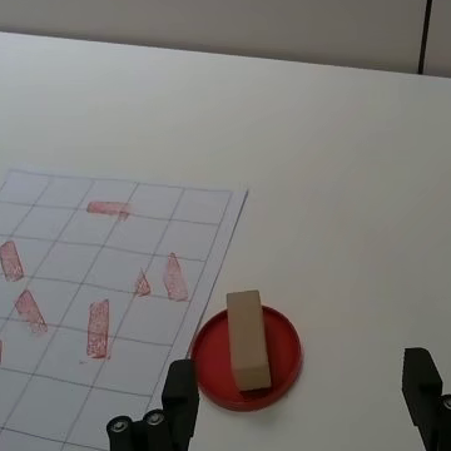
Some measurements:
Give me the width of the block, please. Tell me briefly.
=> About 18 mm, judging by the image.
In three-dimensional space, how far apart are the paper at pixel 44,330 and the block at pixel 244,311? Tell me briefly.
=> ~144 mm
distance from camera to the paper? Answer in a sentence.
=> I'd estimate 315 mm.
